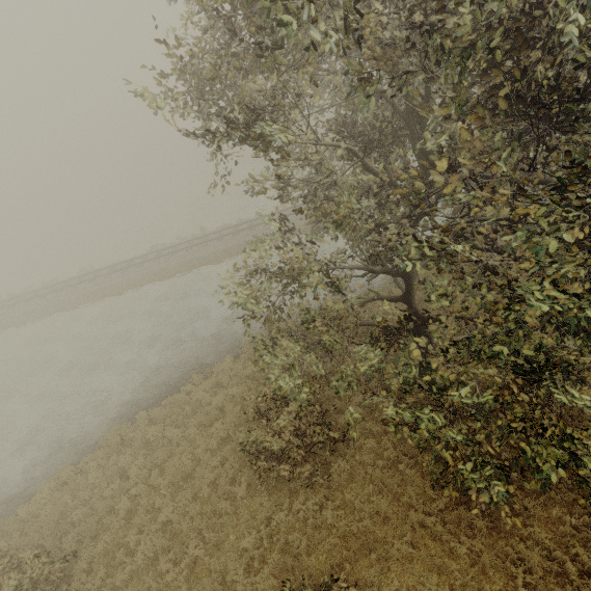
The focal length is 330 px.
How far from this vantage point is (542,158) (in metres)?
4.89

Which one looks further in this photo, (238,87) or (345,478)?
(345,478)

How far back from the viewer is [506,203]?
5.17 meters

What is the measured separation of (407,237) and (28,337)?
92.6 feet

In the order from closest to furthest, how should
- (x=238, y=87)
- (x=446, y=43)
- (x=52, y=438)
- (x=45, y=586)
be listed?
1. (x=446, y=43)
2. (x=238, y=87)
3. (x=45, y=586)
4. (x=52, y=438)

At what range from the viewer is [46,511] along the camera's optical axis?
473 inches

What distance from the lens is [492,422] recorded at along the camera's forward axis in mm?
8127

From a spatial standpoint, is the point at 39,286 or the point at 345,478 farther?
the point at 39,286

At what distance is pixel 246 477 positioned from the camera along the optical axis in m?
11.0

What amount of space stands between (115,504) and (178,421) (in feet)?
10.8

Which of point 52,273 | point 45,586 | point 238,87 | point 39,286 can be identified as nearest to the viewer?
point 238,87

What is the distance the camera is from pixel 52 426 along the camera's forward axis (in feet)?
52.0

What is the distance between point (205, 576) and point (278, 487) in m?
2.95

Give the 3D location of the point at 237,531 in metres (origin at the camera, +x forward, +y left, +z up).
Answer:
(9.84, 1.73, -6.97)

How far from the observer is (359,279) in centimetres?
1934

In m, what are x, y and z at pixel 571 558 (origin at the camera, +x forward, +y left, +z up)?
(7.74, -6.32, -6.01)

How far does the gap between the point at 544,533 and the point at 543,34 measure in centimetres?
1031

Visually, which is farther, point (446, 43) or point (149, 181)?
point (149, 181)

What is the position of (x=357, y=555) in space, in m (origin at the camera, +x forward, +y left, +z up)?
(8.64, -1.60, -6.70)

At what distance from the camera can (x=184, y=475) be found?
1156cm
